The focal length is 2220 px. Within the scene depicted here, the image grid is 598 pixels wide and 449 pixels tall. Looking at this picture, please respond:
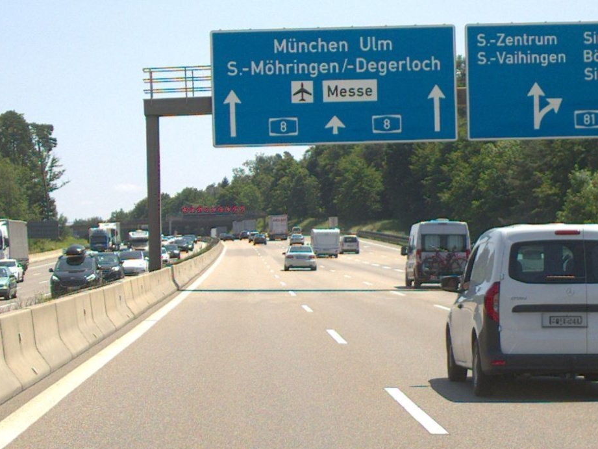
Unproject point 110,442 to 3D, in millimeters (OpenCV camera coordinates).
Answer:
(-1471, 1693, 17351)

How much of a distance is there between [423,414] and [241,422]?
6.07 ft

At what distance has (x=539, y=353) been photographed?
21.3m

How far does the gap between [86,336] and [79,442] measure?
14.1 meters

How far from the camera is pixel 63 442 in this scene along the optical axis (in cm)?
1735

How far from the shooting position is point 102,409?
68.2 feet

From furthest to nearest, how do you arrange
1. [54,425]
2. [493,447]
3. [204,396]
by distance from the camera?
[204,396] > [54,425] > [493,447]

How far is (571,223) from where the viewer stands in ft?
71.0

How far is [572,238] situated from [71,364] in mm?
8137

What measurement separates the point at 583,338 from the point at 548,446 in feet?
14.6

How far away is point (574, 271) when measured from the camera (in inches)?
841

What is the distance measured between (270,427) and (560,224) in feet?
13.7

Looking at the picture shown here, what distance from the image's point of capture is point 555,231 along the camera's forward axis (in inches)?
846

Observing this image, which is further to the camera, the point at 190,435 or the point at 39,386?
the point at 39,386

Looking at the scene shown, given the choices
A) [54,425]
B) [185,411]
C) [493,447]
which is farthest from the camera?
[185,411]

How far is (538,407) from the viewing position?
21.3m

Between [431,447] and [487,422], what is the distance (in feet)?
7.76

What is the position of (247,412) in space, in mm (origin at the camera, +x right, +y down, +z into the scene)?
(-485, 1728, 20614)

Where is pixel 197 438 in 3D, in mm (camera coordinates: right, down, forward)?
(-803, 1684, 17546)

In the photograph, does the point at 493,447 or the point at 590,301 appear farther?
the point at 590,301

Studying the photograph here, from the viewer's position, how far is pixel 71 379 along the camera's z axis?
995 inches

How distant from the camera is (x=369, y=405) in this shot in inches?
843

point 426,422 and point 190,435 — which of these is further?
point 426,422
